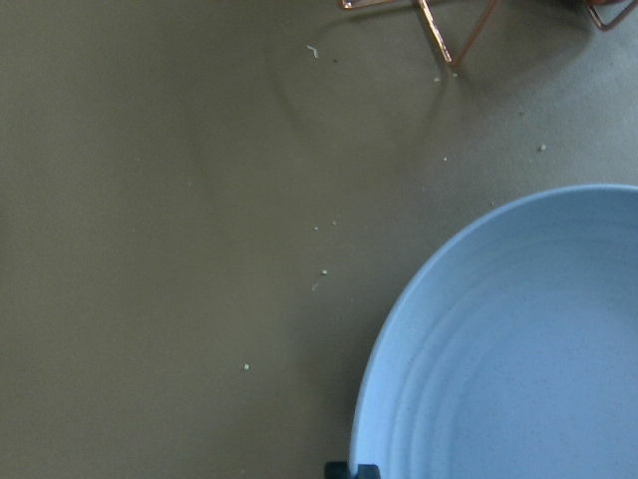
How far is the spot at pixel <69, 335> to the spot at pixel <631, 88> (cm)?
about 31.3 centimetres
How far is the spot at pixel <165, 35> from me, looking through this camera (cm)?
about 22.2 centimetres
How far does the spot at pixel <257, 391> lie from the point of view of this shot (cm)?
about 19.2 centimetres
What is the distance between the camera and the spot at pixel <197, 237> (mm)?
about 203 millimetres
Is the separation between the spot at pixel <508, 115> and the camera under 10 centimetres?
no
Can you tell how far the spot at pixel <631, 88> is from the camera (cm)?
about 26.0 centimetres
